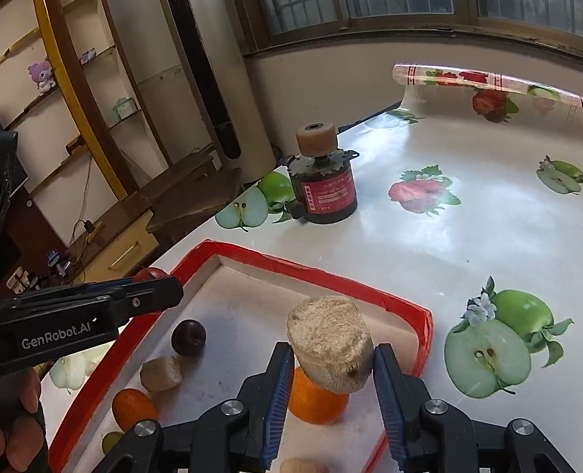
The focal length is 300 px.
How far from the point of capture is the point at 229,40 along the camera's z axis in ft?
4.915

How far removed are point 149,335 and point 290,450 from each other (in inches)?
6.00

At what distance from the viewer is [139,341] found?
8.54 inches

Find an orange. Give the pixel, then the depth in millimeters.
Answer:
(317,404), 131 millimeters

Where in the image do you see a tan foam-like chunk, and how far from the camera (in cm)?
(330,349), 10.2 cm

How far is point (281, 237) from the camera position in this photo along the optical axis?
287 mm

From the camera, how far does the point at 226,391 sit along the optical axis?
17.7 cm

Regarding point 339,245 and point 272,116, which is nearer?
point 339,245

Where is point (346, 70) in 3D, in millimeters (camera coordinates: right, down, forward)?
(247, -864, 1344)

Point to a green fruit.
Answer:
(112, 442)

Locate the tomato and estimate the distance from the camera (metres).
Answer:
(151, 273), 0.184 metres

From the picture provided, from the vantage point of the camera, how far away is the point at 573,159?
10.15 inches

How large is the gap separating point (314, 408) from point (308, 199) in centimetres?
18.4

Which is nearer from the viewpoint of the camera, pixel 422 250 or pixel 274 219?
pixel 422 250

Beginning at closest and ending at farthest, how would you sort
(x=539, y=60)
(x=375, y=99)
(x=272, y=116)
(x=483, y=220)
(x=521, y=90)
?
(x=483, y=220) → (x=521, y=90) → (x=539, y=60) → (x=375, y=99) → (x=272, y=116)

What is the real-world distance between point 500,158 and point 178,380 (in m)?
0.410

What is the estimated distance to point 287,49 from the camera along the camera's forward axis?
4.923ft

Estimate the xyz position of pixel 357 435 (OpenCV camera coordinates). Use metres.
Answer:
(0.034, 0.108, 0.134)

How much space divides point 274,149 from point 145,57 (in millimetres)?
1195

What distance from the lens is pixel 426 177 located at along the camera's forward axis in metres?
0.297

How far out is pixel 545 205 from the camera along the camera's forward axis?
0.713 ft
